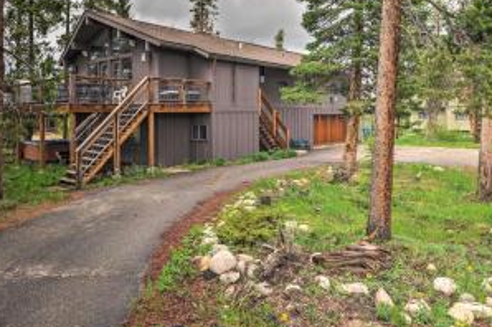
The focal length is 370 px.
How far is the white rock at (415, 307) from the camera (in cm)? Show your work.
Opposite edges: (403, 308), (429, 306)
Actual size ≈ 34.2 cm
Size in pixels = √((429 − 403)² + (308 − 306)²) = 26 px
Distance = focal length × actual size / size in pixels = 370 × 34.2 / 26 = 486.7 cm
